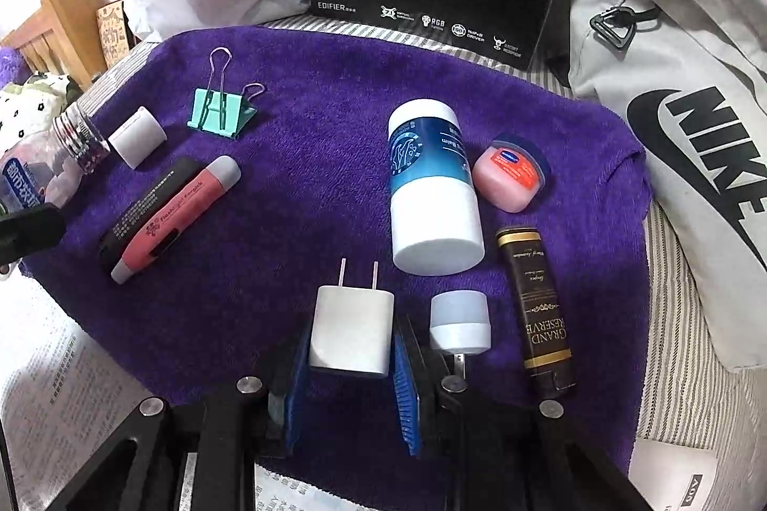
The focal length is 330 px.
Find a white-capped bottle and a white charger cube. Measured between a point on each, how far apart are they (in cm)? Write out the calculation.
White-capped bottle: pixel (437, 230), depth ≈ 10.8 cm
White charger cube: pixel (351, 325), depth ≈ 10.4 cm
Offset across the image ≈ 4.3 cm
Depth offset = 10.8 − 10.4 = 0.4 cm
Straight-line distance = √(offset across the image² + depth offset²) = √(4.3² + 0.4²) = 4.3 cm
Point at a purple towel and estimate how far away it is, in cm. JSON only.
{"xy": [190, 323], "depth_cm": 12.9}
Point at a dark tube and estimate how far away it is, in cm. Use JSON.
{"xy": [548, 366], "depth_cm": 10.5}
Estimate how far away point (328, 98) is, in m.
0.19
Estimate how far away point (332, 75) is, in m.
0.19
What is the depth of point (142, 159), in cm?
17.1
